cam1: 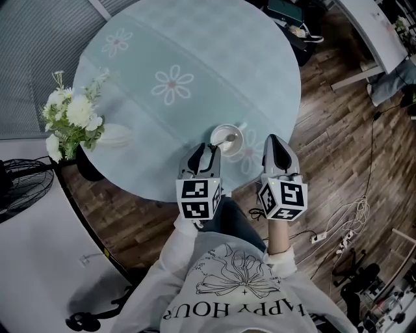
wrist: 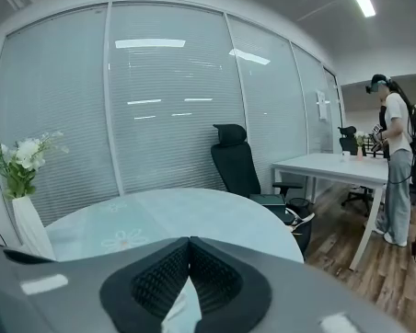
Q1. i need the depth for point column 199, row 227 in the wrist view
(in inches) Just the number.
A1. 17.5

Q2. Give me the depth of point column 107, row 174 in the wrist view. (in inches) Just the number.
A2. 30.7

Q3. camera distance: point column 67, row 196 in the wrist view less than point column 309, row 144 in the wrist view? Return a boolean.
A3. true

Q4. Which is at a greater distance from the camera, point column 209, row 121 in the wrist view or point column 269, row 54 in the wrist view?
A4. point column 269, row 54 in the wrist view

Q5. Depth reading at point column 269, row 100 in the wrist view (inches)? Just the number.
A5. 52.4

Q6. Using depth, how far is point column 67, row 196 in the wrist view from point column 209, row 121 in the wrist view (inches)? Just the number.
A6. 46.5

